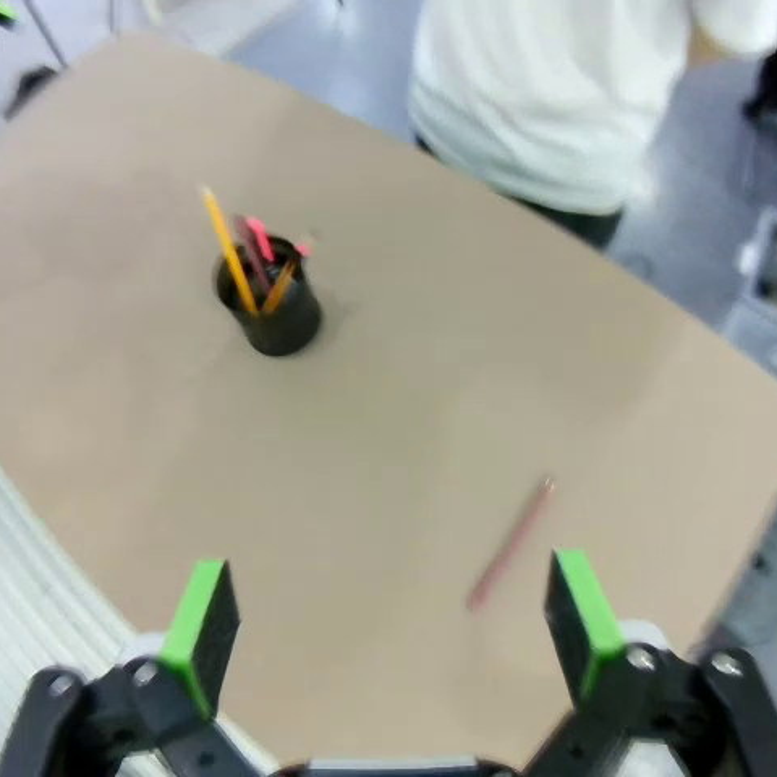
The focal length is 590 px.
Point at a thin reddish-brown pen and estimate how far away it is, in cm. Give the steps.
Position in the image: (534, 505)
Edges: (469, 608), (553, 479)
Apparent size = sqrt((553 - 469)^2 + (608 - 479)^2) = 154 px
Real size: about 13.9 cm
Depth = focal length * real size / apparent size = 590 * 13.9 / 154 = 53.3 cm
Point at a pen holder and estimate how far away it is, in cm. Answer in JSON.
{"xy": [279, 332], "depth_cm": 53.7}
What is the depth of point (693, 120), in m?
1.795
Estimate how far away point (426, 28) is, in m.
0.633
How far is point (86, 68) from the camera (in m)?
0.797
